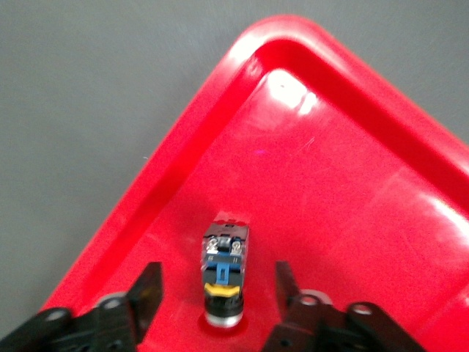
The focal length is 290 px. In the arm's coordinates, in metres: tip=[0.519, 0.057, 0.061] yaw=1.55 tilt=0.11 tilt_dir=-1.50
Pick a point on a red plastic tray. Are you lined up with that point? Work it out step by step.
Red plastic tray: pixel (297, 144)
Going straight down, the gripper lands at: (225, 268)
Gap right in the picture ≈ 0.051 m
Gap up in the picture ≈ 0.082 m
Picture right, in the arm's axes = (cos(yaw), sin(yaw)) = (cos(1.55), sin(1.55)) = (0.021, 1.000)
Picture up, in the arm's axes = (-sin(yaw), cos(yaw)) = (-1.000, 0.021)
Move = gap right · picture right + gap up · picture up = 0.051 · (0.021, 1.000) + 0.082 · (-1.000, 0.021) = (-0.081, 0.053) m
Goal = tip + move = (0.519, 0.057) + (-0.081, 0.053) = (0.438, 0.110) m
Distance to move = √((-0.081)² + 0.053²) = 0.097 m
Lined up (within 0.02 m)? 0.097 ≥ 0.02, so no
